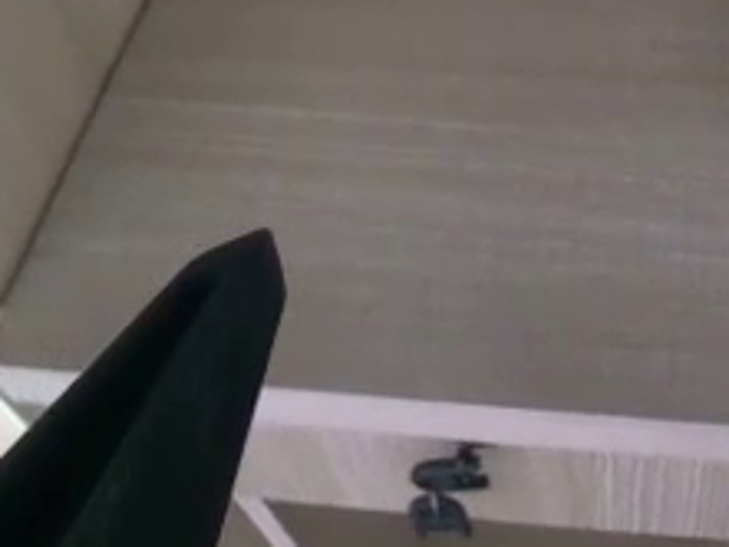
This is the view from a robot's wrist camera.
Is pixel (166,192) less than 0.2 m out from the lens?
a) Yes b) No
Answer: b) No
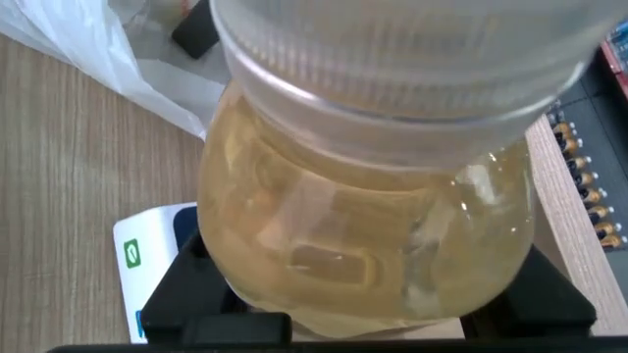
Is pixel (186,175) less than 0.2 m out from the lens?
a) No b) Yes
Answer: a) No
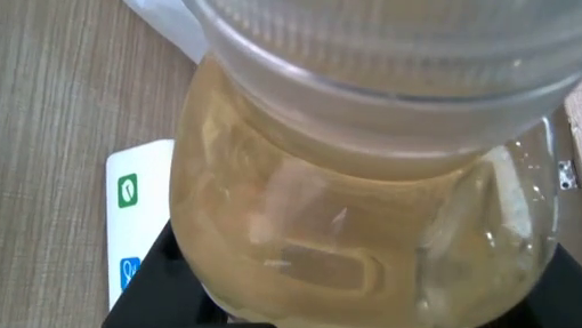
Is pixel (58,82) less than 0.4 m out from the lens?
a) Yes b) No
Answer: a) Yes
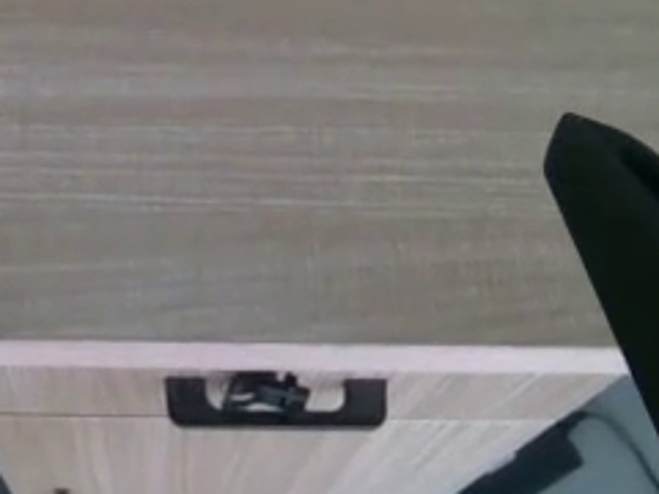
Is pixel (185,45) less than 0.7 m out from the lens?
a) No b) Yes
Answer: b) Yes
